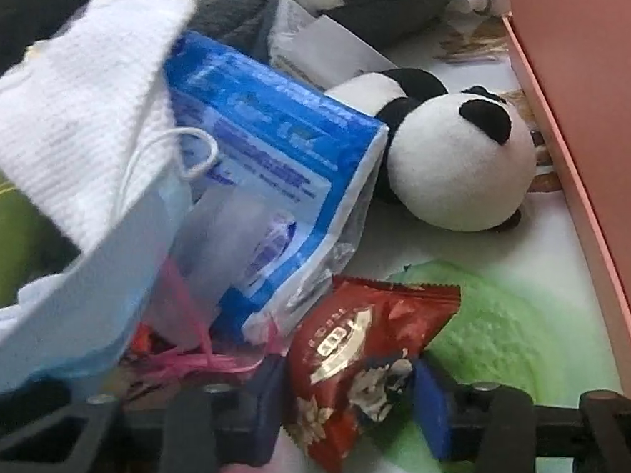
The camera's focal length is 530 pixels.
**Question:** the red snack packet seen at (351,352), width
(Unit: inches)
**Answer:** roughly 1.3 inches

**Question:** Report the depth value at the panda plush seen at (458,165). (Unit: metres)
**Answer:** roughly 0.182 metres

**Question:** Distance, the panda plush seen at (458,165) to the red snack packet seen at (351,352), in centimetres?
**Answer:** roughly 8.2 centimetres

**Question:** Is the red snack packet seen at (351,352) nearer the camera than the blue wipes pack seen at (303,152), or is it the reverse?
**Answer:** the red snack packet

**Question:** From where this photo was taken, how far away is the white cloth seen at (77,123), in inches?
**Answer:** roughly 7.6 inches

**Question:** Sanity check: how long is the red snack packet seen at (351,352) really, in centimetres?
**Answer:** roughly 5.1 centimetres

